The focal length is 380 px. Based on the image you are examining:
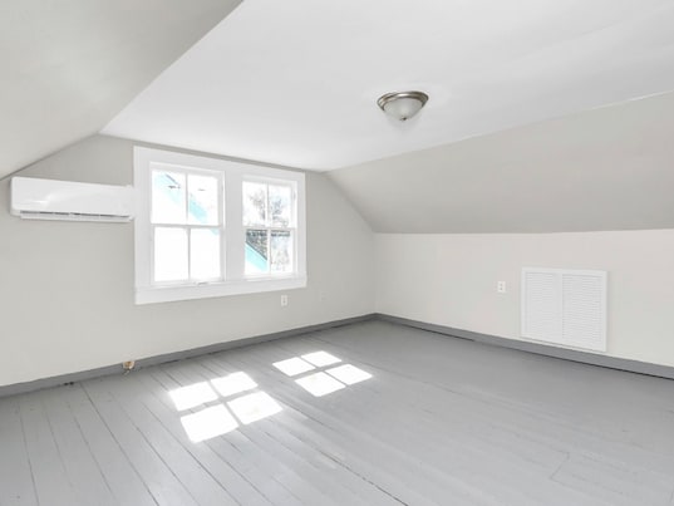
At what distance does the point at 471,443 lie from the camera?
2282mm

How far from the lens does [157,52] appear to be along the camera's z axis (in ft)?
4.98

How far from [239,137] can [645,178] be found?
3.37 meters

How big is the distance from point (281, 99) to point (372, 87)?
61 cm

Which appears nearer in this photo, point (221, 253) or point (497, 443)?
point (497, 443)

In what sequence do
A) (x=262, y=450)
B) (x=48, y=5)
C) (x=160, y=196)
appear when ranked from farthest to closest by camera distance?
(x=160, y=196), (x=262, y=450), (x=48, y=5)

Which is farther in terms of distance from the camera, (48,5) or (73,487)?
(73,487)

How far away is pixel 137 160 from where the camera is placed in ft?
11.5

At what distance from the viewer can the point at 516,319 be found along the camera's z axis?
13.9ft

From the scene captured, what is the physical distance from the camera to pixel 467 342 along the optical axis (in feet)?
14.9

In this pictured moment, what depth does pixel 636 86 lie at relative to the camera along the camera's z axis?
2247 mm

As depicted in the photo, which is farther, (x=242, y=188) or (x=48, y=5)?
(x=242, y=188)

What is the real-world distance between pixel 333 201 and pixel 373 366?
2412 mm

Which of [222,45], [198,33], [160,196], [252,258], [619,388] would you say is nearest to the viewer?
[198,33]

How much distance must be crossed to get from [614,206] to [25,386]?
5.11 metres

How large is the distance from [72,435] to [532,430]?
291cm

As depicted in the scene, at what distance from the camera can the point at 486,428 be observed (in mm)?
2460

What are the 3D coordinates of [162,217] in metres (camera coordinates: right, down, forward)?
(-1.71, -0.35, 3.75)

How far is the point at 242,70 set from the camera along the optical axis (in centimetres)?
207

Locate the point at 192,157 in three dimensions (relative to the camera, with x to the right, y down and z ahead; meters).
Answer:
(-1.46, -0.96, 3.86)

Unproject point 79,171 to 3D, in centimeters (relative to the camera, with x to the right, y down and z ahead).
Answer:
(-216, -69, 322)

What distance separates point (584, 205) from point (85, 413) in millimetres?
4379

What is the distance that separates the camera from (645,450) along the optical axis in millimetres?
2179
